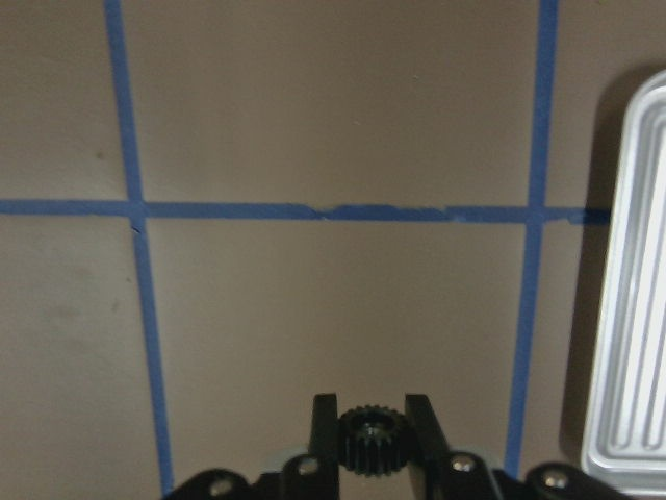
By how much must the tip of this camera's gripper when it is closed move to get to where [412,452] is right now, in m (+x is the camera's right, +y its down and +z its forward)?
(0.008, -0.007, -0.038)

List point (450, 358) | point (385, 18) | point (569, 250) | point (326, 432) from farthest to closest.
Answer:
point (450, 358) > point (569, 250) > point (385, 18) > point (326, 432)

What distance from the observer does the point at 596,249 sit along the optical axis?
28.6 cm

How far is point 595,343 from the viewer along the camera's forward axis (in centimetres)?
30.0

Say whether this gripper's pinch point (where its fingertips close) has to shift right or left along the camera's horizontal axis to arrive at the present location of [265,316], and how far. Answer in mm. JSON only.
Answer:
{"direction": "left", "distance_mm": 57}

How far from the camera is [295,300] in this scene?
309mm

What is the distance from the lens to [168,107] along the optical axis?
0.932ft

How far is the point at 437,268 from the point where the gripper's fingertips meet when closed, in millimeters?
153

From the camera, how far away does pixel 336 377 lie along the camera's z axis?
320mm

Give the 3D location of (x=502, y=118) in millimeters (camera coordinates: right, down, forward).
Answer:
(94, -74, 272)

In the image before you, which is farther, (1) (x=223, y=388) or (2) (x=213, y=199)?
(1) (x=223, y=388)

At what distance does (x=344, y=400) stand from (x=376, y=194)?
0.14 metres

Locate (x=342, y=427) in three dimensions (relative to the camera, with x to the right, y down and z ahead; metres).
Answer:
(0.002, 0.050, 0.137)

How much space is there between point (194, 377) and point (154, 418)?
46mm

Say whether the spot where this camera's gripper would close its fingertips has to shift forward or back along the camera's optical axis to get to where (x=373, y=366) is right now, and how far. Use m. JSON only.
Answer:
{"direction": "forward", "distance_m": 0.156}

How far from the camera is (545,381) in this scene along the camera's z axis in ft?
1.02

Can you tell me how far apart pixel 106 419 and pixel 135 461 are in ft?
0.13

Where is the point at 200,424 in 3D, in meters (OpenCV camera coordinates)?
(-0.094, 0.122, 0.338)

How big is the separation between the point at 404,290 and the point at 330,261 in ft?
0.16

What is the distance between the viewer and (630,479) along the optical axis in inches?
12.47

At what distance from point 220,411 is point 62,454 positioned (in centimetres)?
12.9

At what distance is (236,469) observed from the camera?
34.5 cm

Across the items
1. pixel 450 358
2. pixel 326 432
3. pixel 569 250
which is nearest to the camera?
pixel 326 432

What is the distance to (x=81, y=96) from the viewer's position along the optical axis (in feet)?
0.94

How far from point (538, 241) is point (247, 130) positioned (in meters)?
0.18

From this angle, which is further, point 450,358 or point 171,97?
point 450,358

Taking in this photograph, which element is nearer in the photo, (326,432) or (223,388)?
(326,432)
